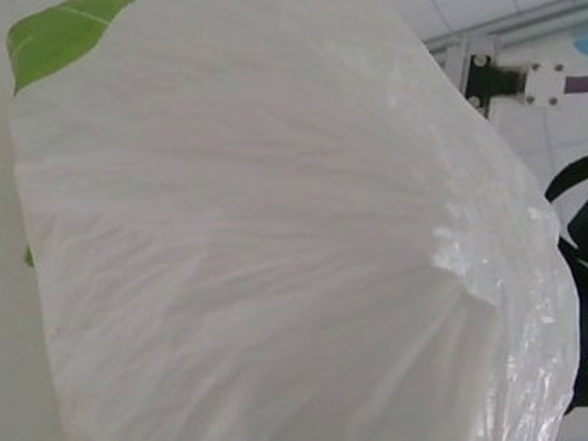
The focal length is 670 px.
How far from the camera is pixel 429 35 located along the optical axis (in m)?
0.918

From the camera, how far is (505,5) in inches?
34.28

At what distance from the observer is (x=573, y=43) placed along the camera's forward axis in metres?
0.885

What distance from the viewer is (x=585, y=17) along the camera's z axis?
0.861 meters
